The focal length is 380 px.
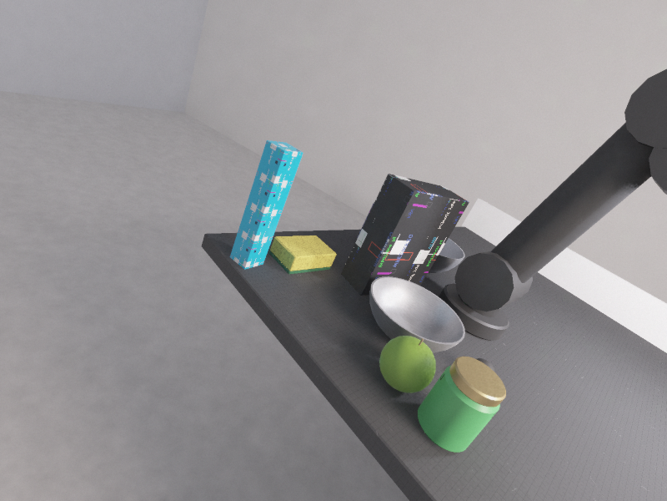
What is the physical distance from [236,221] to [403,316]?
1.851m

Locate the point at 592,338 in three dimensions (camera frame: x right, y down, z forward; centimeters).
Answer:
(65.3, 22.2, 94.7)

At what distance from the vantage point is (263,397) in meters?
1.286

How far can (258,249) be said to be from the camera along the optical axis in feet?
1.994

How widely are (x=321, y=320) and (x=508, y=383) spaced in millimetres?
330

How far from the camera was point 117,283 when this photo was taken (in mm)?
1483

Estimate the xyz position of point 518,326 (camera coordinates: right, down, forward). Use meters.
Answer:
(0.411, 0.168, 0.836)

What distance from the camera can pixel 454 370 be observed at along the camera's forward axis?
428mm

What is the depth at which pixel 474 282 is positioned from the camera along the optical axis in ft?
2.310

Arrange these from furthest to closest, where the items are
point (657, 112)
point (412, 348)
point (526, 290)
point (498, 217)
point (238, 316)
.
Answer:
point (238, 316) > point (498, 217) > point (526, 290) > point (657, 112) > point (412, 348)

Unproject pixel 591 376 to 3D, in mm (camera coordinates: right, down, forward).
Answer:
(524, 255, 762)

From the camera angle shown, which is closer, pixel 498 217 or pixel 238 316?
pixel 498 217

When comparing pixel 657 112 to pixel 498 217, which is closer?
pixel 657 112

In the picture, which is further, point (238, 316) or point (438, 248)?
point (238, 316)

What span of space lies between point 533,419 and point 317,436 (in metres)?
0.840

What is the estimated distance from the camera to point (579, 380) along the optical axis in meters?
0.725

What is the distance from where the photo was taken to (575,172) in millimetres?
617

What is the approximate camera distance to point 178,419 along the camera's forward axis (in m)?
1.101

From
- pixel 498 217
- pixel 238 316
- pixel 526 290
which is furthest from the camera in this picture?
pixel 238 316

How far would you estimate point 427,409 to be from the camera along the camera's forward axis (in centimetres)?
45.0

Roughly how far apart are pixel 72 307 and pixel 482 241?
1.461 meters

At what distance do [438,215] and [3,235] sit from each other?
66.22 inches

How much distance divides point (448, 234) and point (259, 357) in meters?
0.975
